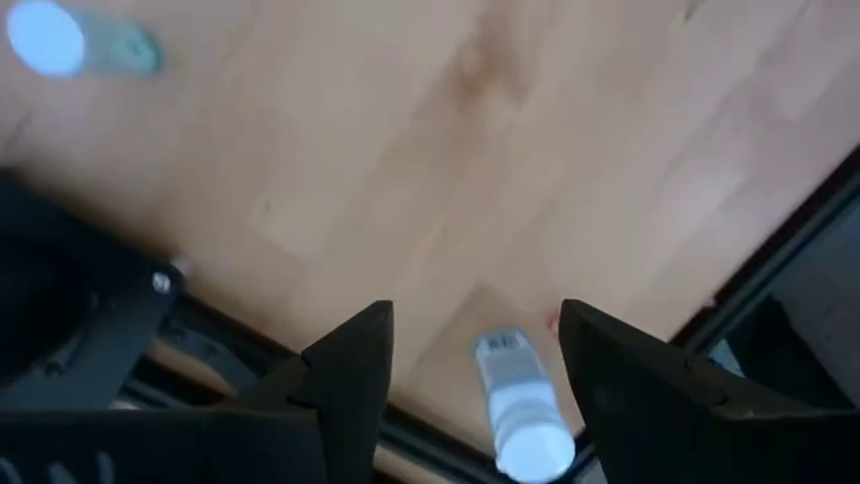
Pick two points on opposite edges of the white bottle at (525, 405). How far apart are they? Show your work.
True span ≈ 3.8 cm
Opposite edges: (488, 413), (557, 400)
Span in the image = √((557 − 488)² + (413 − 400)²) = 70 px
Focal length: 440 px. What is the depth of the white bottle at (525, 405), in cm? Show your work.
Depth = focal length × true span ÷ span in the image = 440 × 3.8 ÷ 70 = 23.9 cm
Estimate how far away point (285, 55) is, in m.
0.228
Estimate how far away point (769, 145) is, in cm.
26.2
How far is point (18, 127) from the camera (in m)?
0.230
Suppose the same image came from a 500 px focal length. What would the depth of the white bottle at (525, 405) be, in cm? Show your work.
Depth = focal length × true span ÷ span in the image = 500 × 3.8 ÷ 70 = 27.1 cm
